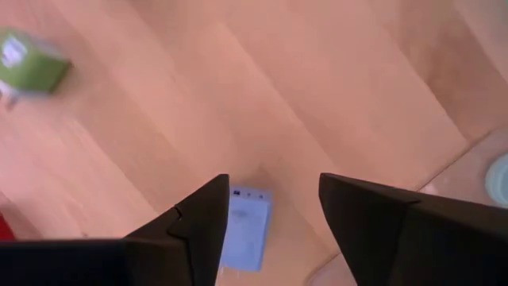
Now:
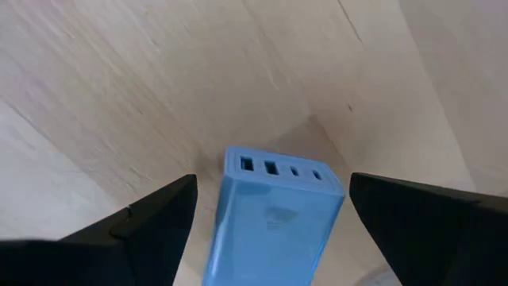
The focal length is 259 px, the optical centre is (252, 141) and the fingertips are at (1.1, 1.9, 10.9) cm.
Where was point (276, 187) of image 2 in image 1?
[238, 200]
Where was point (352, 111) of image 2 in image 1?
[280, 162]
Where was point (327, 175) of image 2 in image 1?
[266, 196]
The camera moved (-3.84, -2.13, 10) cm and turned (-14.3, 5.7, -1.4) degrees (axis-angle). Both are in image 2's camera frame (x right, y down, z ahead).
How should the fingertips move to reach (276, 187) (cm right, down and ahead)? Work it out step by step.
Same point in image 1: (238, 200)
Lens distortion: small
With the camera's turn undone = (238, 200) rotated by (14.3, -5.7, 1.4) degrees = (212, 134)
Shift in x = 212 − 276 = -64 px
Pixels from centre = 212 − 252 = -40 px
Depth = (focal length × move right − pixels from centre × move ahead) ÷ shift = (259 × (-3.84) − (-40) × 10) ÷ (-64) = (-994.56 − (-400)) ÷ (-64) = -594.56 ÷ (-64) = 9.3 cm
Right of the camera = (x − centre x) × depth ÷ focal length = (276 − 252) × 9.3 ÷ 259 = 0.9 cm
Down from the camera = (y − centre y) × depth ÷ focal length = (187 − 141) × 9.3 ÷ 259 = 1.7 cm
From the fingertips = (right, down, depth) − fingertips = (0.9, 1.7, 9.3) − (1.1, 1.9, 10.9) = (-0.2, -0.2, -1.6) cm
Between the fingers? yes
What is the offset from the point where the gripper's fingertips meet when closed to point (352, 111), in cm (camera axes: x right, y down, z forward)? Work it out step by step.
Same point in image 1: (280, 162)
Lens distortion: small
With the camera's turn undone = (280, 162) rotated by (14.3, -5.7, 1.4) degrees = (254, 97)
Shift in x = 254 − 352 = -98 px
Pixels from centre = 254 − 252 = 2 px
Depth = (focal length × move right − pixels from centre × move ahead) ÷ shift = (259 × (-3.84) − 2 × 10) ÷ (-98) = (-994.56 − 20) ÷ (-98) = -1014.56 ÷ (-98) = 10.4 cm
Right of the camera = (x − centre x) × depth ÷ focal length = (352 − 252) × 10.4 ÷ 259 = 4.0 cm
Down from the camera = (y − centre y) × depth ÷ focal length = (111 − 141) × 10.4 ÷ 259 = -1.2 cm
From the fingertips = (right, down, depth) − fingertips = (4.0, -1.2, 10.4) − (1.1, 1.9, 10.9) = (2.9, -3.1, -0.5) cm
Between the fingers? no
